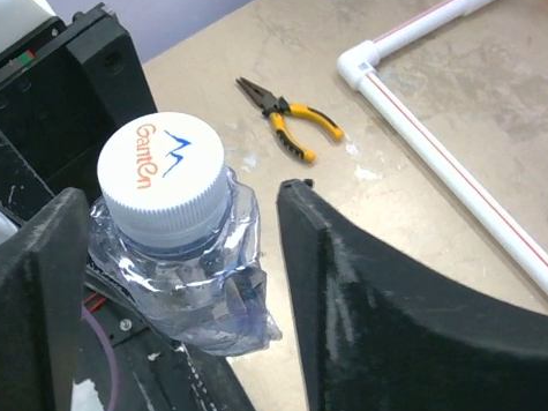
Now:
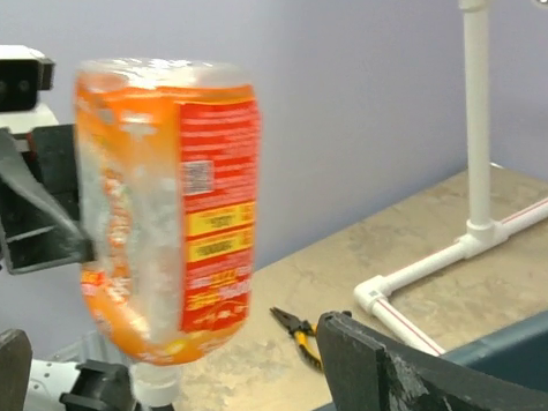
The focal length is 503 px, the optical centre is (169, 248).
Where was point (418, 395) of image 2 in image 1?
on the gripper
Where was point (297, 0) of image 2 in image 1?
out of view
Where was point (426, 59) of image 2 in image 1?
out of view
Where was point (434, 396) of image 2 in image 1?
on the gripper
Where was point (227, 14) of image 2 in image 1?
out of view
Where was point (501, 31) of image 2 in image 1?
out of view
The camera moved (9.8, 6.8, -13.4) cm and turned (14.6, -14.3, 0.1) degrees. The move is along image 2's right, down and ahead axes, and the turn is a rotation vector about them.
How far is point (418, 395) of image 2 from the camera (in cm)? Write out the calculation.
Same point in image 1: it moves with the camera, so can't triangulate
Depth: about 8.8 cm
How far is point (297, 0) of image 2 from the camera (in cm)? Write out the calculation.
Same point in image 1: out of view, so can't triangulate
Depth: about 74.5 cm
